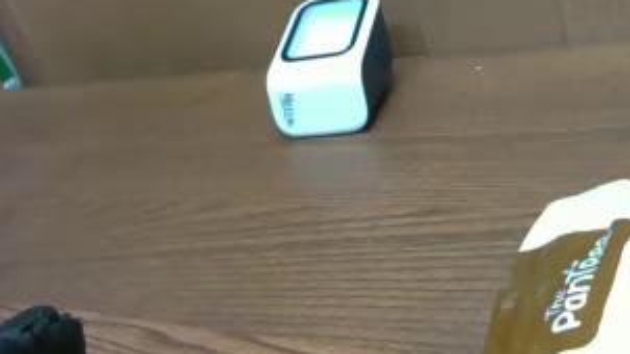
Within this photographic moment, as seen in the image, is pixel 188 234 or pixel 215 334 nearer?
pixel 215 334

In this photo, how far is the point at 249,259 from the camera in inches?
18.61

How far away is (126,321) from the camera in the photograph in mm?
460

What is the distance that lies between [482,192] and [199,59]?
0.517 metres

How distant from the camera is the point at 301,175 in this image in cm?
55.1

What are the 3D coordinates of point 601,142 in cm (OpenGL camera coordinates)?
(20.1, 2.3, -45.2)

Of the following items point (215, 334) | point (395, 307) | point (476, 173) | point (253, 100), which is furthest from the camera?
point (253, 100)

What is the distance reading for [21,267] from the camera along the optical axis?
567mm

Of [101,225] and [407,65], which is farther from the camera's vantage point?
[407,65]

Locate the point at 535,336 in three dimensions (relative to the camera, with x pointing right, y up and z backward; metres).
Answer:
(0.083, -0.060, -0.252)

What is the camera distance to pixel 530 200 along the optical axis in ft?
1.390

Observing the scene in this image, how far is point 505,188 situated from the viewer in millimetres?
444

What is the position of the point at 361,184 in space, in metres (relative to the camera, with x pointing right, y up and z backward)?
(0.036, -0.005, -0.508)

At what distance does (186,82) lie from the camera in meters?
0.849

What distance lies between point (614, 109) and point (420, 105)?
17.3 cm

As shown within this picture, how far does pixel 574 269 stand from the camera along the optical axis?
0.862ft

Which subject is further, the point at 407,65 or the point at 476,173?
the point at 407,65

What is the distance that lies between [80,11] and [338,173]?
55.8 centimetres

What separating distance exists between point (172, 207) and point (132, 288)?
3.88 inches

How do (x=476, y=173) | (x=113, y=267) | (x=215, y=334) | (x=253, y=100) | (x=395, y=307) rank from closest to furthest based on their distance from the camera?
(x=395, y=307) → (x=215, y=334) → (x=476, y=173) → (x=113, y=267) → (x=253, y=100)

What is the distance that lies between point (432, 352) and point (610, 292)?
128 millimetres

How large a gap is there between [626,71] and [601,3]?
0.084 m

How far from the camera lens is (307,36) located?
60.8cm
